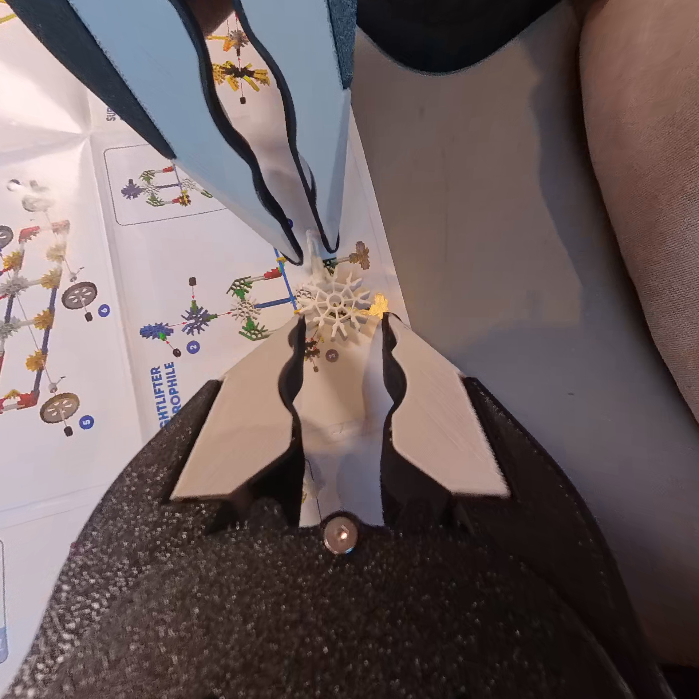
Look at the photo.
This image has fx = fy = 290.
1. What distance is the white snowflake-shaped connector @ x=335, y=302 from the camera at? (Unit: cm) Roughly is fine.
It's 16 centimeters away.
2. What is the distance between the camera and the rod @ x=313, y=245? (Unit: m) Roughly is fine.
Estimated at 0.16 meters.
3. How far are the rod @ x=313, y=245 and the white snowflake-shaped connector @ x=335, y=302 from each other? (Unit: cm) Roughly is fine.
About 3 centimeters, straight-line.
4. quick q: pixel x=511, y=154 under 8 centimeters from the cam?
No.
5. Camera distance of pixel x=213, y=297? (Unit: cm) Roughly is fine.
Looks like 16 centimeters.
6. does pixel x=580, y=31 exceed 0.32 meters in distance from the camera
No.
